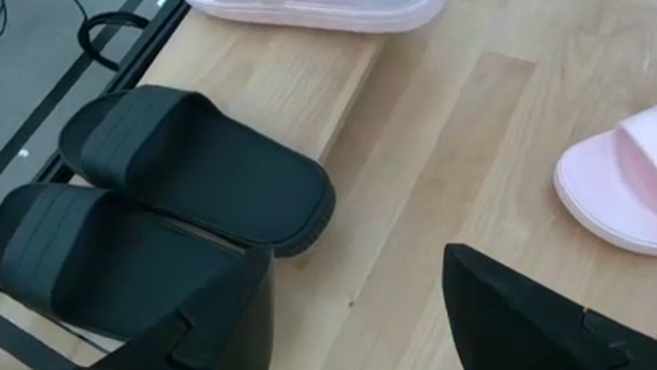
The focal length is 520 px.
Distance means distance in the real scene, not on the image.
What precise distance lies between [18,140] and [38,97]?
174 mm

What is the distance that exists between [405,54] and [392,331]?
25.5 centimetres

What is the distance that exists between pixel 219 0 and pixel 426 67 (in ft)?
0.66

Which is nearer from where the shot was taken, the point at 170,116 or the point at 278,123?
the point at 170,116

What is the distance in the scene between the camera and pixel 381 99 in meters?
0.46

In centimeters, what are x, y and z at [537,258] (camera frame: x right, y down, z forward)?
(15.1, 5.3, 37.8)

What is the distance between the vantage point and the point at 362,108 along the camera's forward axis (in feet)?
1.52

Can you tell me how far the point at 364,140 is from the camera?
17.62 inches

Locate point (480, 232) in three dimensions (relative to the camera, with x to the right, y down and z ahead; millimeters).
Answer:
(114, 36, 393)

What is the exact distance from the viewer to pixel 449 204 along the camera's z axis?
16.06 inches

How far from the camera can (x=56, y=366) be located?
0.673 ft

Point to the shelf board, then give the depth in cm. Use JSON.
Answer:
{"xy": [305, 67], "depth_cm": 43.8}

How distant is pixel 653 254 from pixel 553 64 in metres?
0.18

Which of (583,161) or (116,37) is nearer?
(583,161)

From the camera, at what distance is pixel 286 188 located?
352 millimetres

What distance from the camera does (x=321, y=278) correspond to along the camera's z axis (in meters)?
0.40

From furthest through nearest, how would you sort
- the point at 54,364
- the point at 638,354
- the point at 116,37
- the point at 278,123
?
the point at 116,37 > the point at 278,123 > the point at 54,364 > the point at 638,354

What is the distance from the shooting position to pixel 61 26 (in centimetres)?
188.6
